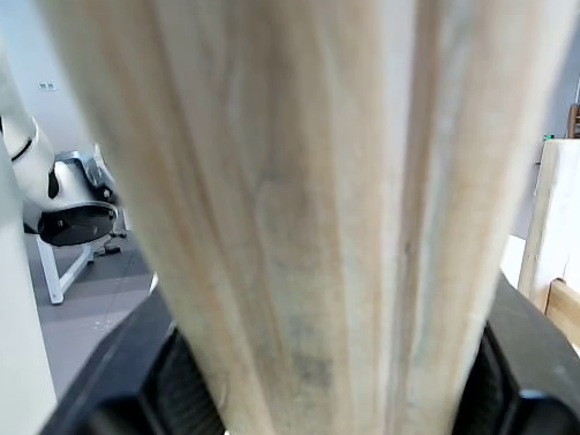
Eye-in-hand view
From the look of it, the surface at (x=406, y=411) is 0.059 m from the camera.
The surface at (x=571, y=169) has a depth from the camera of 0.208 m.
Depth-wise, of the surface at (x=362, y=105) and the surface at (x=126, y=322), the nearer is the surface at (x=362, y=105).
The surface at (x=564, y=162) appears at a camera distance of 0.208 m.
Along the camera's viewing axis, the surface at (x=144, y=314) is 0.065 m out.
The surface at (x=193, y=10) sits 0.037 m from the camera.
The Euclidean distance from the surface at (x=406, y=411) to the surface at (x=126, y=322) measures 0.051 m.
